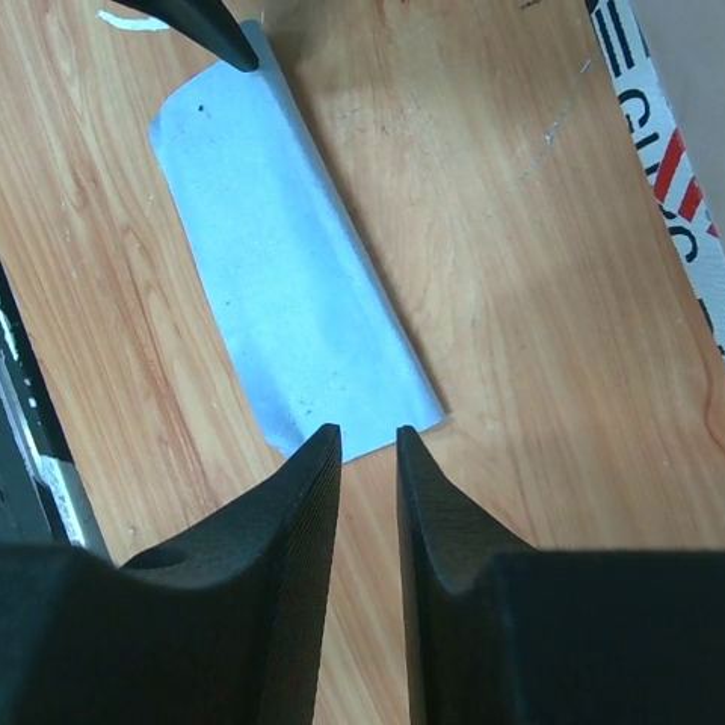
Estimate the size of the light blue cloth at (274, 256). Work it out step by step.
True span ≈ 14.5 cm
Edge pixels: (190, 80), (368, 452)
Apparent span = √((368 - 190)² + (452 - 80)²) = 412 px
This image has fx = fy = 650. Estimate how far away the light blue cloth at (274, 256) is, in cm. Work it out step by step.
Distance from the camera = focal length × true span / apparent span = 650 × 14.5 / 412 = 22.9 cm
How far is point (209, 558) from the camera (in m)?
0.076
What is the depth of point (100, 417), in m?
0.274
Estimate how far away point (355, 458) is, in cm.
22.7
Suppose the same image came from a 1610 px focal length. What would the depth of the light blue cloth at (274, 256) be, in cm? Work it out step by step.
Distance from the camera = focal length × true span / apparent span = 1610 × 14.5 / 412 = 56.7 cm
